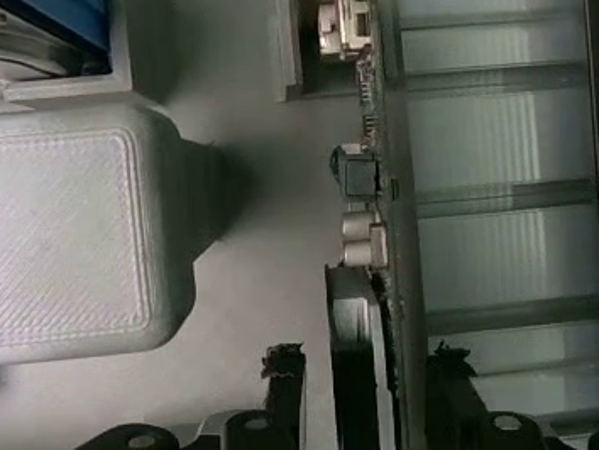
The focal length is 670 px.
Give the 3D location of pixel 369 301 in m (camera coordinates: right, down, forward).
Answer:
(0.015, 0.016, 0.144)

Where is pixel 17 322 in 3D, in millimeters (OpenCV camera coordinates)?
(-31, 11, 75)

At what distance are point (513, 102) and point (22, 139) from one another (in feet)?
0.579

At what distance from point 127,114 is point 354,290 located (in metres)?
0.084

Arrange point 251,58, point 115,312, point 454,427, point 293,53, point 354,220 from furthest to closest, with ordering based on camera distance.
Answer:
point 251,58 → point 293,53 → point 354,220 → point 454,427 → point 115,312

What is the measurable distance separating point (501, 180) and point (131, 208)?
167 millimetres

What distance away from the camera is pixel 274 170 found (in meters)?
0.212

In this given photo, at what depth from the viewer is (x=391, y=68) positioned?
0.205 metres

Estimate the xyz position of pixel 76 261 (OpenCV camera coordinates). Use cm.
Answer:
(-2.4, 0.4, 7.4)

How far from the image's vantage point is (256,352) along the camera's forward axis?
21.7 cm

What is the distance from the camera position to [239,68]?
0.686 ft

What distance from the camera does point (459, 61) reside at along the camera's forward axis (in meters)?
0.214

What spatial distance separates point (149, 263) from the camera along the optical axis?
0.075 metres

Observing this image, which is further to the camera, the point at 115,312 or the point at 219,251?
the point at 219,251

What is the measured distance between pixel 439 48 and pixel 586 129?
0.183ft

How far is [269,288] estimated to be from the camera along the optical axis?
0.215 meters

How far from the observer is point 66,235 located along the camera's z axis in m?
0.074

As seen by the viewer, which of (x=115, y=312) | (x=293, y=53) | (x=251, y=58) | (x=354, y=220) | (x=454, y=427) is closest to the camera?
(x=115, y=312)

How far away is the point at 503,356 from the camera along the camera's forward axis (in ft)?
0.731

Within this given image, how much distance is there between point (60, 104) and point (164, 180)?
12.2 cm

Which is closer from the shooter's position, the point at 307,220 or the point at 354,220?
the point at 354,220

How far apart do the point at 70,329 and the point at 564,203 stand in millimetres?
183

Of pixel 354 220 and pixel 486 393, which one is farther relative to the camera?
pixel 486 393
